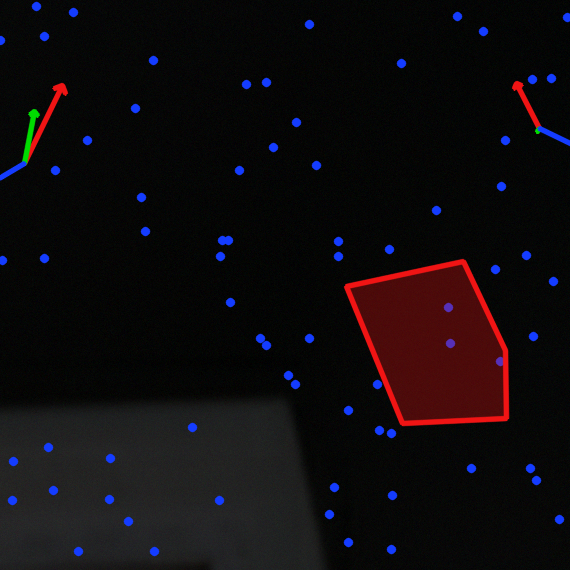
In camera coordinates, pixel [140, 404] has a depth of 10cm.
